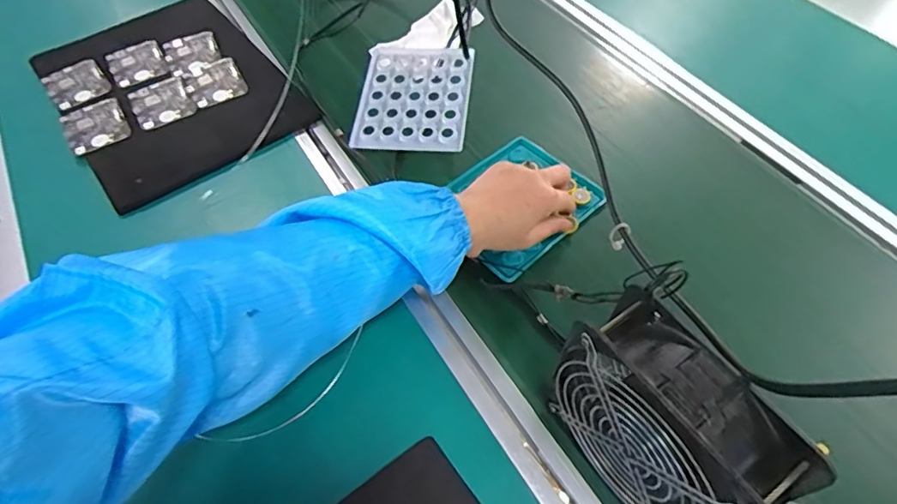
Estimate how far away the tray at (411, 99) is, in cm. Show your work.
Opposite edges: (359, 101), (469, 101)
True size ≈ 13.4 cm
Size in pixels = 469 - 359 = 110 px
Focal length ≈ 530 px
Distance from the camera = focal length * true size / size in pixels = 530 * 13.4 / 110 = 64.6 cm
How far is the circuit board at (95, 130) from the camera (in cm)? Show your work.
Opposite edges: (65, 137), (124, 115)
True size ≈ 7.6 cm
Size in pixels = sqrt((124 - 65)^2 + (137 - 115)^2) = 63 px
Distance from the camera = focal length * true size / size in pixels = 530 * 7.6 / 63 = 63.9 cm
